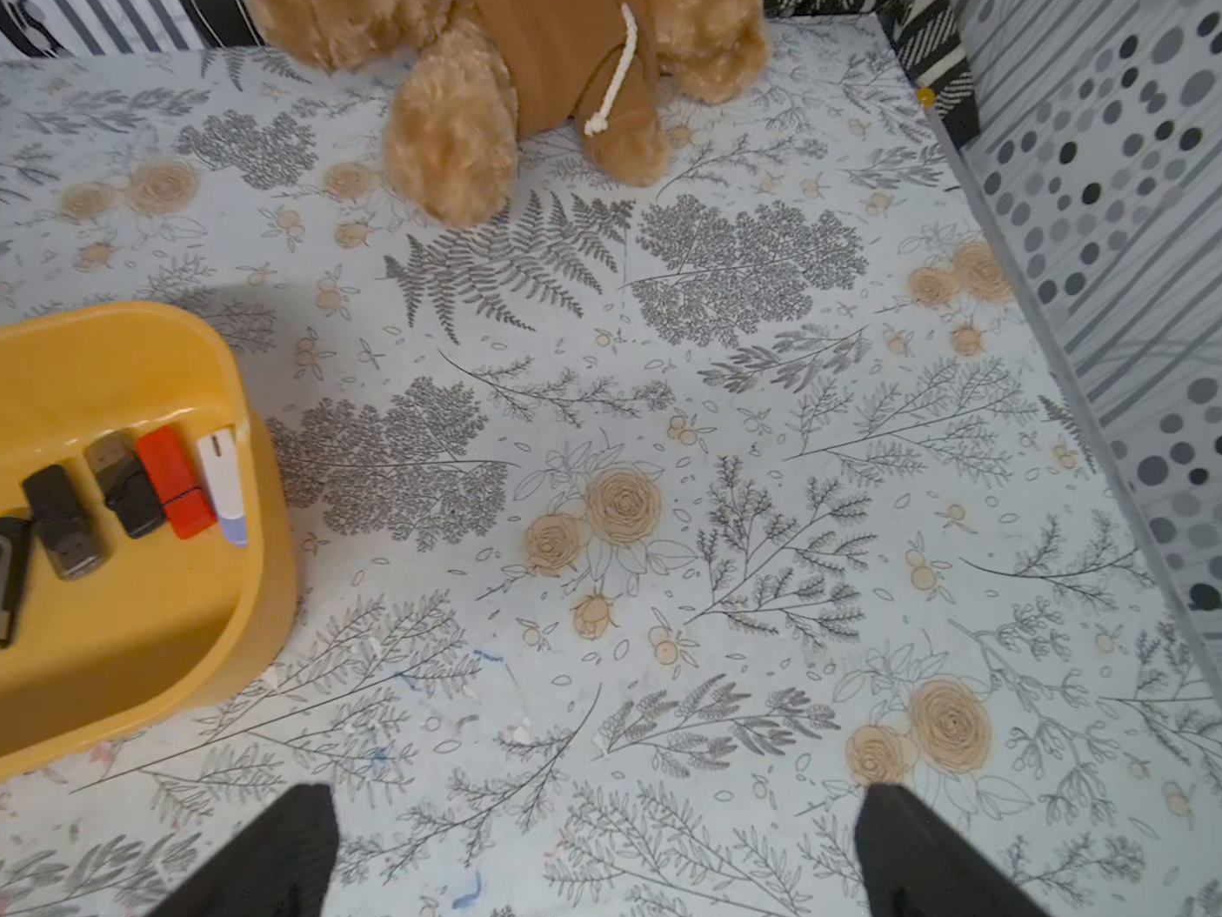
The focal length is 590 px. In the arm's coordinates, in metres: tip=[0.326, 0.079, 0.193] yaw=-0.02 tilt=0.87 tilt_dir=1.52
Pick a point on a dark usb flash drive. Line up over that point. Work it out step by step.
Dark usb flash drive: pixel (120, 473)
Spot straight below the gripper: (583, 775)
Offset right in the picture ≈ -0.224 m
Offset up in the picture ≈ 0.120 m
Picture right, in the arm's axes = (cos(yaw), sin(yaw)) = (cos(-0.02), sin(-0.02)) = (1.000, -0.020)
Picture up, in the arm's axes = (-sin(yaw), cos(yaw)) = (0.020, 1.000)
Move = offset right × picture right + offset up × picture up = -0.224 × (1.000, -0.020) + 0.120 × (0.020, 1.000) = (-0.222, 0.124) m
Target = tip + move = (0.326, 0.079) + (-0.222, 0.124) = (0.104, 0.203) m
Distance to move = √((-0.222)² + 0.124²) = 0.254 m
Lined up before the move (within 0.02 m)? 0.254 ≥ 0.02, so no
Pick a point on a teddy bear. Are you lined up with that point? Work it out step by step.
Teddy bear: pixel (544, 42)
Spot straight below the gripper: (583, 775)
Offset right in the picture ≈ -0.031 m
Offset up in the picture ≈ 0.342 m
Picture right, in the arm's axes = (cos(yaw), sin(yaw)) = (cos(-0.02), sin(-0.02)) = (1.000, -0.020)
Picture up, in the arm's axes = (-sin(yaw), cos(yaw)) = (0.020, 1.000)
Move = offset right × picture right + offset up × picture up = -0.031 × (1.000, -0.020) + 0.342 × (0.020, 1.000) = (-0.024, 0.343) m
Target = tip + move = (0.326, 0.079) + (-0.024, 0.343) = (0.302, 0.422) m
Distance to move = √((-0.024)² + 0.343²) = 0.344 m
Lined up (within 0.02 m)? 0.344 ≥ 0.02, so no
